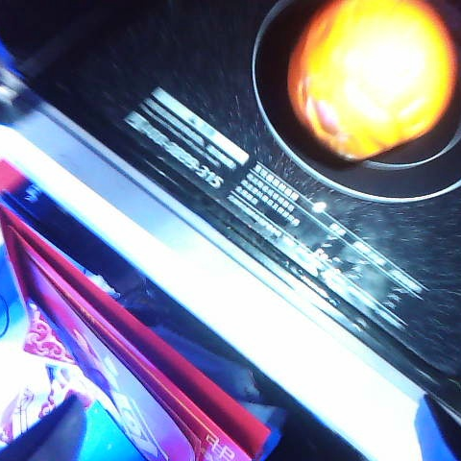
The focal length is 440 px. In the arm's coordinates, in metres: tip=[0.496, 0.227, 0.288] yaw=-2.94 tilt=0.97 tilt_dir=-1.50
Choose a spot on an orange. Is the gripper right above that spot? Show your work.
Orange: at (373, 77)
Going straight down, the gripper lands at: (213, 412)
Offset right in the picture ≈ 0.048 m
Offset up in the picture ≈ 0.129 m
Picture right, in the arm's axes = (cos(yaw), sin(yaw)) = (cos(-2.94), sin(-2.94)) = (-0.980, -0.200)
Picture up, in the arm's axes = (-sin(yaw), cos(yaw)) = (0.200, -0.980)
Move = offset right · picture right + offset up · picture up = 0.048 · (-0.980, -0.200) + 0.129 · (0.200, -0.980) = (-0.021, -0.136) m
New position = tip + move = (0.496, 0.227) + (-0.021, -0.136) = (0.475, 0.091) m
Length of the move = √((-0.021)² + (-0.136)²) = 0.138 m
Lined up (within 0.02 m)? 0.138 ≥ 0.02, so no
